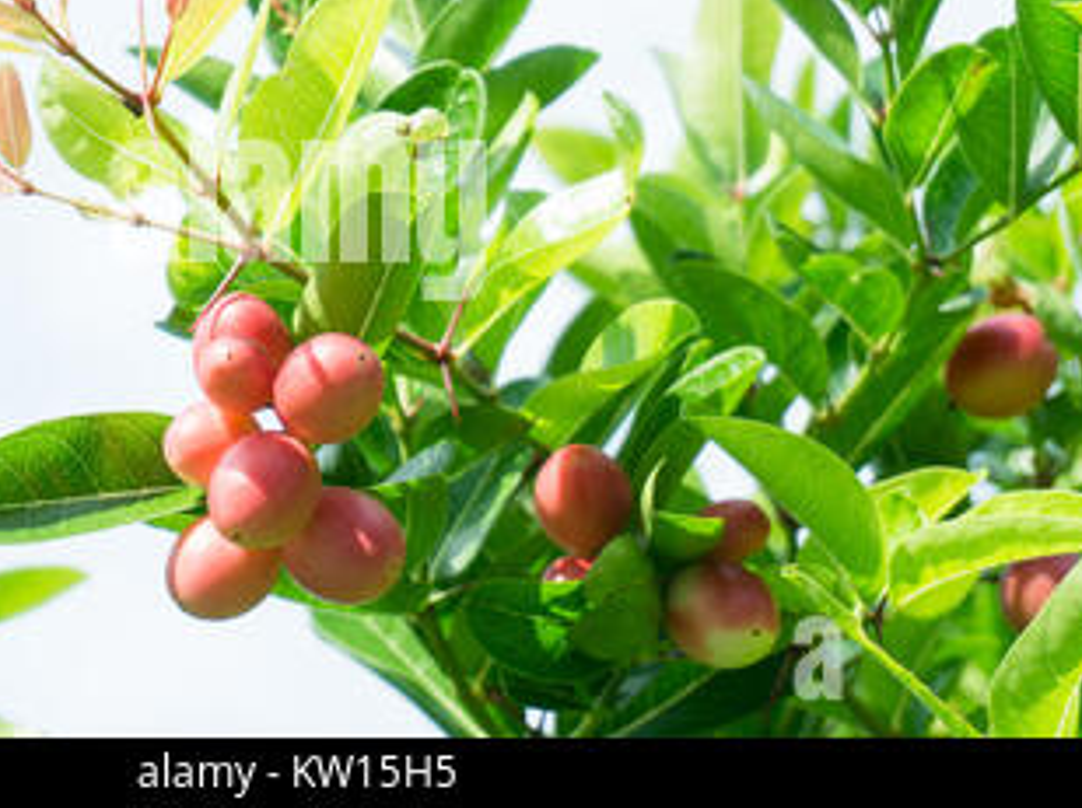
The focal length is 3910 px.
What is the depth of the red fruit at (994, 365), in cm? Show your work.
Endpoints: (945, 364), (1058, 364)
True size ~ 2.5 cm
Apparent size = 1058 - 945 = 113 px
Distance from the camera = focal length * true size / apparent size = 3910 * 2.5 / 113 = 86.5 cm
